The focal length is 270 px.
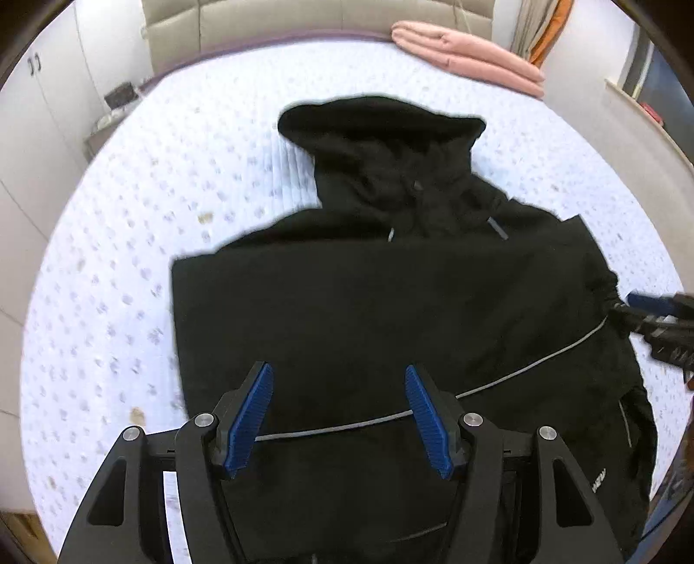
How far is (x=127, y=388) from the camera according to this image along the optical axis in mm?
189

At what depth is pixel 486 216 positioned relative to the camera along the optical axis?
0.899 feet

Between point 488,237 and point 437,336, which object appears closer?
point 437,336

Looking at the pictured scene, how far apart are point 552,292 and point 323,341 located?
0.239 m

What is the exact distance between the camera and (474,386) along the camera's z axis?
0.612 ft

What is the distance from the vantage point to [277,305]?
0.205 metres

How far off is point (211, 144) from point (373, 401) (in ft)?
1.477

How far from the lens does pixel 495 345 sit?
200mm

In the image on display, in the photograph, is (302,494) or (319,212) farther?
(319,212)

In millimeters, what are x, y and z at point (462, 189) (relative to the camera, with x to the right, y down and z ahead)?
(143, -130, 282)

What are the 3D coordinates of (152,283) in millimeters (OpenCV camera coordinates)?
(-210, -15, 241)

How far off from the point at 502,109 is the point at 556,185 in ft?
1.216

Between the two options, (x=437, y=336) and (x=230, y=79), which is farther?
(x=230, y=79)

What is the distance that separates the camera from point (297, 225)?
0.250m

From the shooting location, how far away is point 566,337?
0.666 ft

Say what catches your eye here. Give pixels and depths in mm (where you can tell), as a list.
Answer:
- folded pink blanket [468,61]
- bed [129,260]: 252 mm
- black jacket [391,303]: 210 mm

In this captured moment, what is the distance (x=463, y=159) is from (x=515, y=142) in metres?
0.310

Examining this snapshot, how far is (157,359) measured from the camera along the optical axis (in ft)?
0.677
